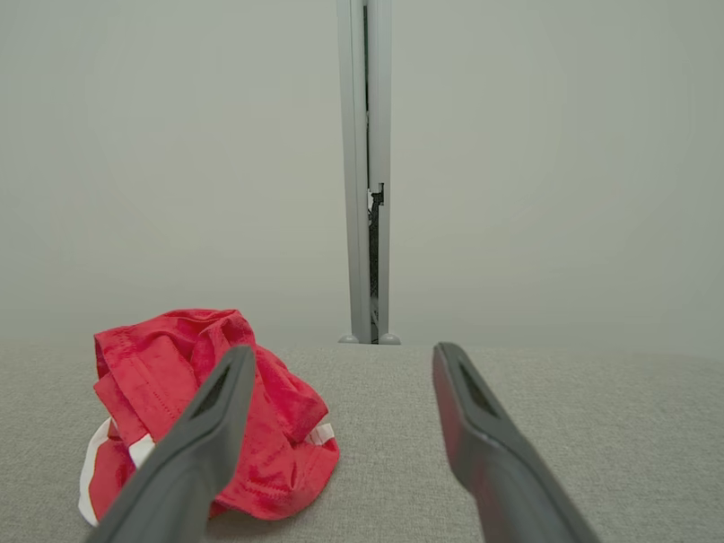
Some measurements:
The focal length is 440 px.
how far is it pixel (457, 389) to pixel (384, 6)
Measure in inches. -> Around 26.7 inches.
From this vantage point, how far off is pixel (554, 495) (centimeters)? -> It's roughly 6.5 centimeters from the lens.
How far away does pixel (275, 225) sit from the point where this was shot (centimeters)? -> 74.2 centimeters.
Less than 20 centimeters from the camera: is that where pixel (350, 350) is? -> No
